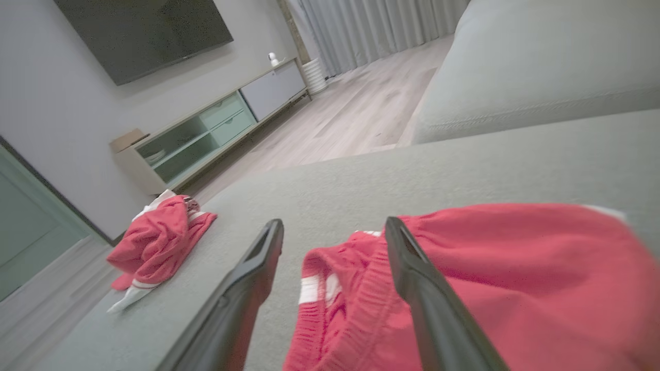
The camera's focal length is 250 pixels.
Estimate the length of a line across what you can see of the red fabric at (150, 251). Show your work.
True size ~ 15.8 cm
Edge pixels: (122, 289), (186, 203)
Apparent size = sqrt((186 - 122)**2 + (289 - 203)**2) = 107 px
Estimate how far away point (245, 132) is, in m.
2.22
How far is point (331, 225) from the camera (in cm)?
27.1
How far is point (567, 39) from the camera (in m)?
0.45
